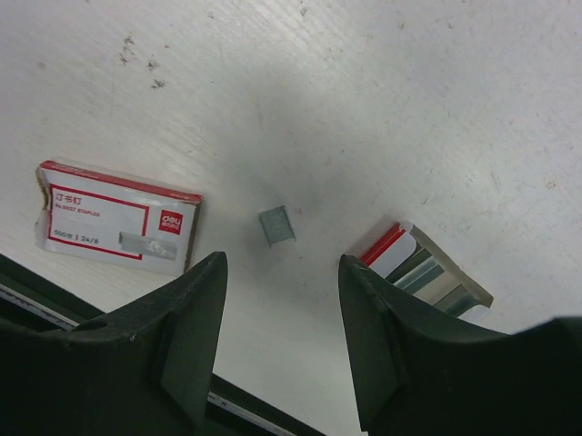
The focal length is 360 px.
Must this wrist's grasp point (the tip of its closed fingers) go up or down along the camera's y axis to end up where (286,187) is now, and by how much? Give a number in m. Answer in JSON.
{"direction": "up", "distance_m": 0.032}

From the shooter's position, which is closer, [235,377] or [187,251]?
[187,251]

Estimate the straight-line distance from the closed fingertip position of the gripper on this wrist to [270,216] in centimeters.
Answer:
2.8

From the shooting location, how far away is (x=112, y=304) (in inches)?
7.28

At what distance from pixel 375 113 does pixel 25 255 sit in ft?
0.59

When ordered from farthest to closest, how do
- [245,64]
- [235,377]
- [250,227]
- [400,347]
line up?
[235,377]
[250,227]
[245,64]
[400,347]

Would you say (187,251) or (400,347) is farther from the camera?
(187,251)

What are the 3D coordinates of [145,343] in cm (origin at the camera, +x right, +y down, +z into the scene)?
(-2.6, 2.3, 6.4)

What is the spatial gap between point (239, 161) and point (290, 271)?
61 mm

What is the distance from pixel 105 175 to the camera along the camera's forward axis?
0.16 meters

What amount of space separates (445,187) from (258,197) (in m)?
0.09

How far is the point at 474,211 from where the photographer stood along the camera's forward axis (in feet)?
0.57

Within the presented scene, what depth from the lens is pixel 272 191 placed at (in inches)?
6.50

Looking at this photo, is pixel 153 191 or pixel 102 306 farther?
pixel 102 306

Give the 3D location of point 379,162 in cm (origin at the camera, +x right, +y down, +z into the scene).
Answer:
(4.1, -2.5, 16.2)

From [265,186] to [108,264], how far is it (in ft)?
0.29

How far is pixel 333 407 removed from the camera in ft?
0.71

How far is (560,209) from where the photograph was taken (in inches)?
6.88

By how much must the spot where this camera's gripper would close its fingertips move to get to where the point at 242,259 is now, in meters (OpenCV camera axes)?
(-0.020, 0.002, 0.028)

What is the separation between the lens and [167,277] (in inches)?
7.08

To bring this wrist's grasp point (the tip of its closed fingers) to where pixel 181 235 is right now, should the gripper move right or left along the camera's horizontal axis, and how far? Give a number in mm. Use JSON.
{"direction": "left", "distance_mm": 45}

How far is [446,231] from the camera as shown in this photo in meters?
0.18

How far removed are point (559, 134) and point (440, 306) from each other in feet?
0.33

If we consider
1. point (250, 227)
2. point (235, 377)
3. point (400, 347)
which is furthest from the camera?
point (235, 377)

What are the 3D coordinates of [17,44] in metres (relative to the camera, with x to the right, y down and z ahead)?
(-0.107, -0.068, 0.139)

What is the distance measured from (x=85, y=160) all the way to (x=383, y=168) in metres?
0.13

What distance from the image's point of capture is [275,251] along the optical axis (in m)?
0.18
